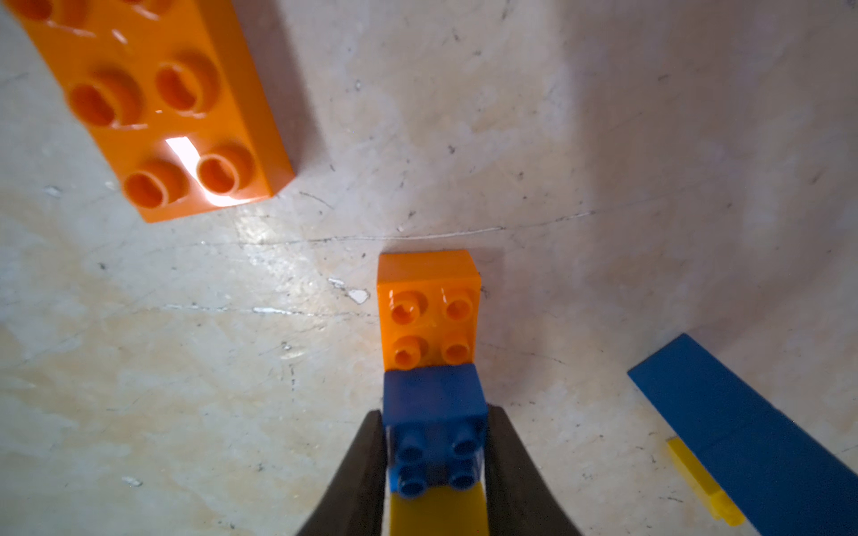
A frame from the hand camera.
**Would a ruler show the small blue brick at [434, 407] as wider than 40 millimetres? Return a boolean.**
false

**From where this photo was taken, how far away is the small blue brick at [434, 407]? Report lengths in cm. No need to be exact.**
8 centimetres

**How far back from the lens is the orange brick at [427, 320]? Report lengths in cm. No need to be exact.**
9 centimetres

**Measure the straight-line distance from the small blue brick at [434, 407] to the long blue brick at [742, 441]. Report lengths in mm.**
116 millimetres

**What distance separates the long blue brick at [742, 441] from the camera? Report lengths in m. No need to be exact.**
0.11 metres

